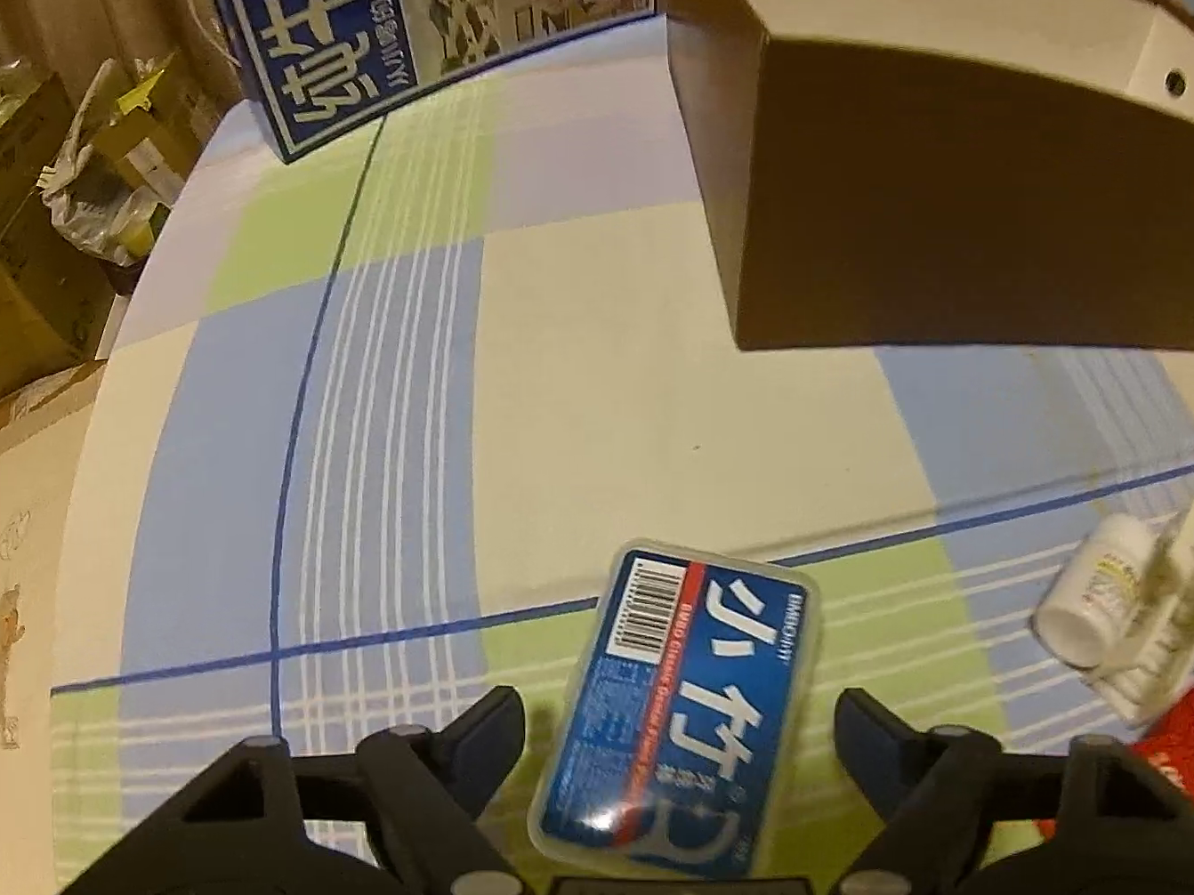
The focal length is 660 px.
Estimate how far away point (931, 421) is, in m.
0.220
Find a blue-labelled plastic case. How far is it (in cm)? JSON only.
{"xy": [675, 710], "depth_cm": 15.0}
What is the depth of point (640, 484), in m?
0.208
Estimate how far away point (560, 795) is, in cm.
14.1
